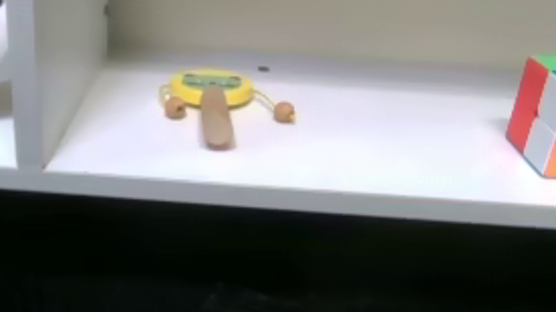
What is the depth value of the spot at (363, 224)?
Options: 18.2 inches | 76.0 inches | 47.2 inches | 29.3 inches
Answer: 18.2 inches
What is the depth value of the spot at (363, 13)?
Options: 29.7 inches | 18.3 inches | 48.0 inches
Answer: 18.3 inches
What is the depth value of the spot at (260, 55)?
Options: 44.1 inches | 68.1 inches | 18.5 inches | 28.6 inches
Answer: 18.5 inches
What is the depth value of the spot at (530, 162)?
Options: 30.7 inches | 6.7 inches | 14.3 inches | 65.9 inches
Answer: 14.3 inches
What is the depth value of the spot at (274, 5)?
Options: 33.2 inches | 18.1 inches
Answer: 18.1 inches
